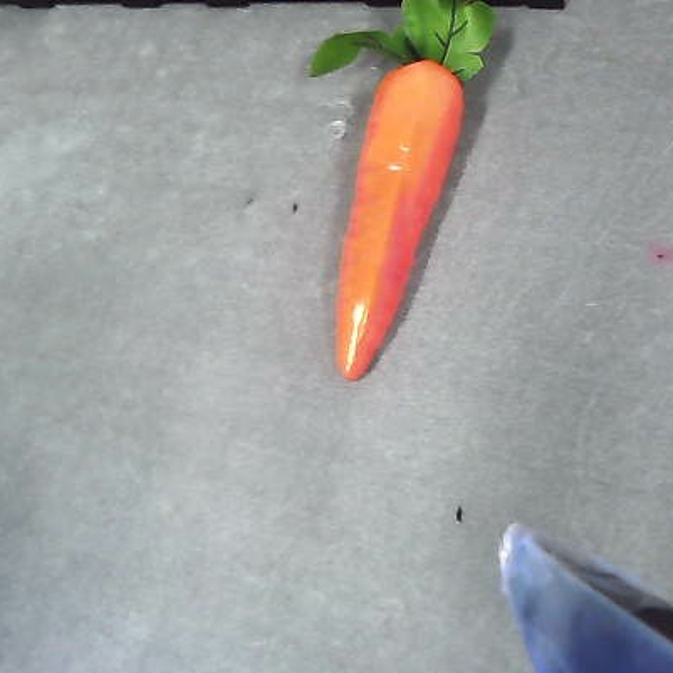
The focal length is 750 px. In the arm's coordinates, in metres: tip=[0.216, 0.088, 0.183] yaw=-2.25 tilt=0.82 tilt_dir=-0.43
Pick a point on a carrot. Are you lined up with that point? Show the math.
Carrot: at (417, 109)
Going straight down, the gripper lands at: (362, 651)
Error right in the image ≈ 0.040 m
Error up in the image ≈ 0.210 m
Image right, in the arm's axes = (cos(yaw), sin(yaw)) = (cos(-2.25), sin(-2.25)) = (-0.628, -0.778)
Image up, in the arm's axes = (-sin(yaw), cos(yaw)) = (0.778, -0.628)
Move = error right × image right + error up × image up = 0.040 × (-0.628, -0.778) + 0.210 × (0.778, -0.628) = (0.138, -0.163) m
Goal = tip + move = (0.216, 0.088) + (0.138, -0.163) = (0.354, -0.075) m
Distance to move = √(0.138² + (-0.163)²) = 0.214 m
Lined up (within 0.02 m)? 0.214 ≥ 0.02, so no
